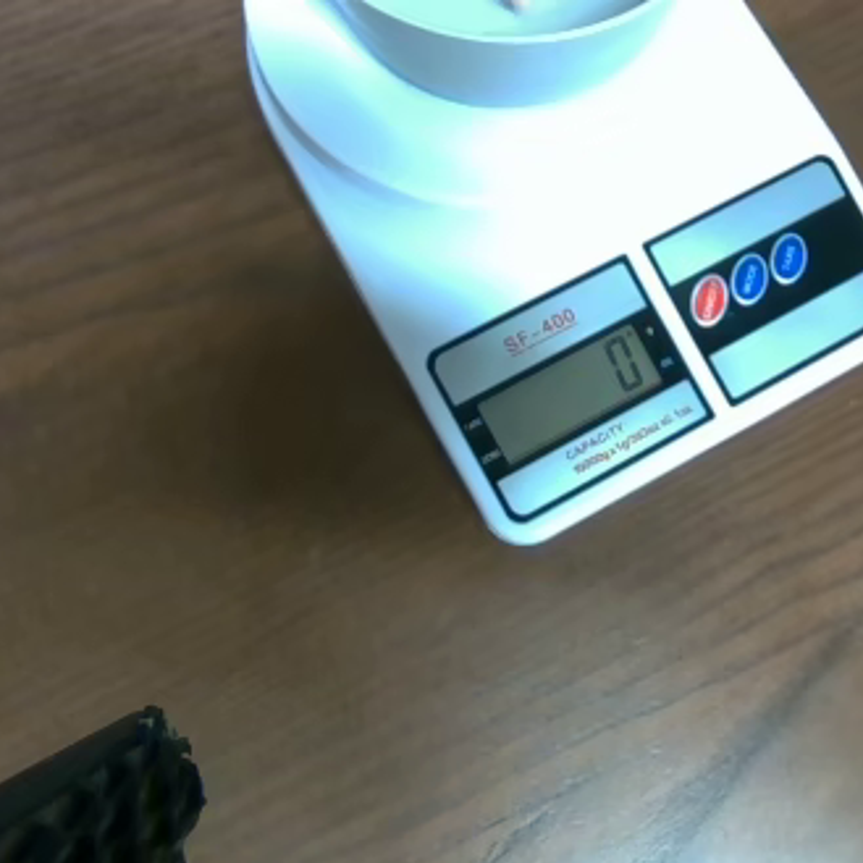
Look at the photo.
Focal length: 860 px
Left or right: which direction should I push the display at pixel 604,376 to close its gap with the photo's centre line? left
Taking min over x of the image's centre point and the white scale at pixel 617,250, which would be picked, the object or the centre? the centre
